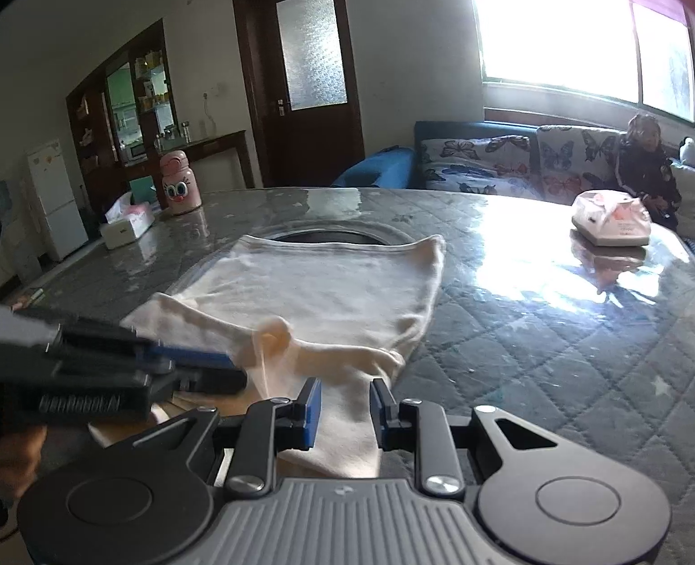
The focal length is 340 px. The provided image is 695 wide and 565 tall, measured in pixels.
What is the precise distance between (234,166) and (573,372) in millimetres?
2681

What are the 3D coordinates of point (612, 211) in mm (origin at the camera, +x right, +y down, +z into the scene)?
(367, -105, 350)

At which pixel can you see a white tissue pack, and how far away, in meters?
(612,221), 0.353 meters

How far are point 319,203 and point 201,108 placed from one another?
8.173ft

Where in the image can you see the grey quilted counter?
(547,336)

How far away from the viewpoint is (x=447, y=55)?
63.34 inches

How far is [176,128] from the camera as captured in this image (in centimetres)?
236.2

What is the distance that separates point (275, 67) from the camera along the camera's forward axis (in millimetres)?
2226

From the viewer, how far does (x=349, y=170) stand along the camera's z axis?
142.0cm

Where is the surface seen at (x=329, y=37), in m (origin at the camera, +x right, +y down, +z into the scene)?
(-0.128, -1.865, 2.043)

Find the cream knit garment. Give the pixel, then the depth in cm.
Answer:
(326, 291), 34.3 cm

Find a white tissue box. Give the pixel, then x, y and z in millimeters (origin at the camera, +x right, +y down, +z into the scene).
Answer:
[126, 225], at (-467, -128, 592)

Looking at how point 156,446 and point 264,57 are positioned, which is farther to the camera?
point 264,57

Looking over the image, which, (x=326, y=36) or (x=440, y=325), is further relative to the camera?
(x=326, y=36)

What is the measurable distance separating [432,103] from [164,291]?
1938 mm

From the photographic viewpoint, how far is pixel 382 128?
1982 mm

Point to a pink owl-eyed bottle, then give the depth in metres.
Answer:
(178,184), 0.695 metres

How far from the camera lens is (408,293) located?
0.313m

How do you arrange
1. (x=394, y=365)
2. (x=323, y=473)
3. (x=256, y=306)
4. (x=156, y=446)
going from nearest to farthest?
(x=156, y=446) → (x=323, y=473) → (x=394, y=365) → (x=256, y=306)

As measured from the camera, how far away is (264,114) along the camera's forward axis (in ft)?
7.728

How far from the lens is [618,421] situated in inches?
6.23

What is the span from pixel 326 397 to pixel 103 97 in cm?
474.1
